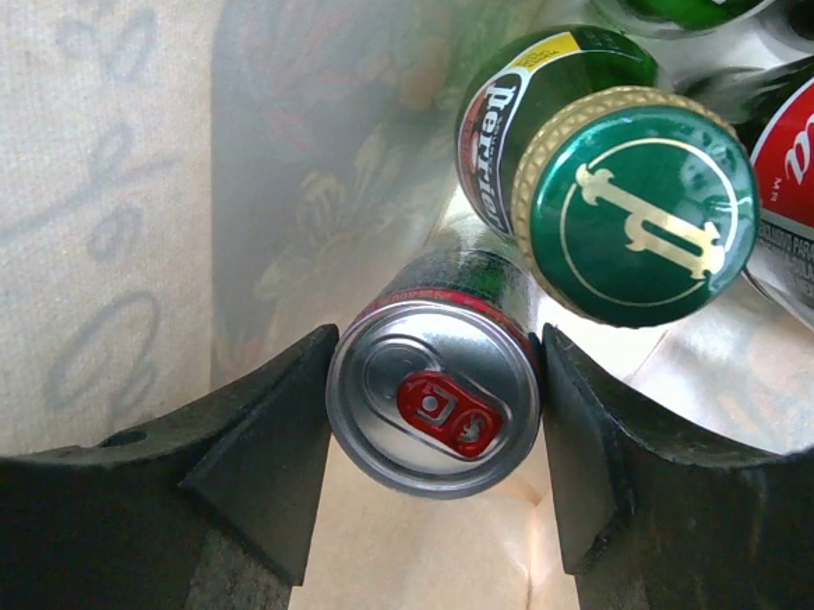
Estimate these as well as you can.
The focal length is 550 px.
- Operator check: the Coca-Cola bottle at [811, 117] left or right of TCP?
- Right
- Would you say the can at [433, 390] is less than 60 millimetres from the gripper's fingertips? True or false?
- True
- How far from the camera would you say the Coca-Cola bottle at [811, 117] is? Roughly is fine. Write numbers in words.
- Ninety-six millimetres
